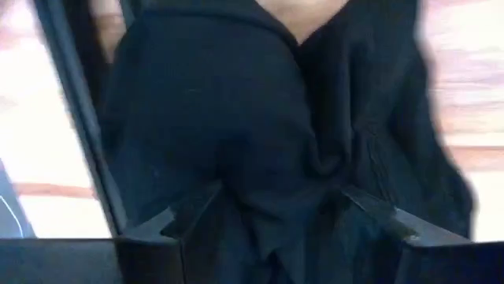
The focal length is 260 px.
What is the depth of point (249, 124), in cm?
11.7
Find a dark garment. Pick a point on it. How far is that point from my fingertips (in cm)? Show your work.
Where the fingertips would meet: pixel (277, 188), depth ≈ 11.0 cm
Dark garment: pixel (286, 119), depth ≈ 11.5 cm
Forward = object depth - fingertip depth = 11.5 - 11.0 = 0.5 cm
Right of the fingertips ≈ 0.4 cm
Down from the fingertips ≈ -3.0 cm
Distance = √(forward² + right² + down²) = √(0.5² + 0.4² + (-3.0)²) = 3.1 cm
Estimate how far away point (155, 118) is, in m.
0.12
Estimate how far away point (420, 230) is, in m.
0.06
